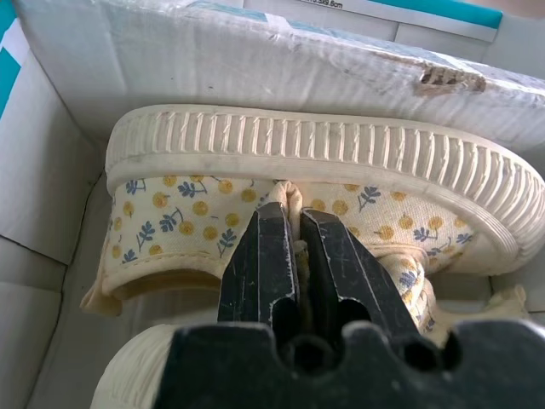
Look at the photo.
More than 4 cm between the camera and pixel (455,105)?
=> yep
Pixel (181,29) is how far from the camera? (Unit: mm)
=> Around 89 mm.
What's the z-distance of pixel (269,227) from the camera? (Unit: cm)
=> About 8.8 cm.
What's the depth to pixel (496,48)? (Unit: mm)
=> Maybe 192 mm.
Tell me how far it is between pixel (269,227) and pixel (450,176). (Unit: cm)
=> My estimate is 6.1 cm.
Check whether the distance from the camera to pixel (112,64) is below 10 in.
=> yep
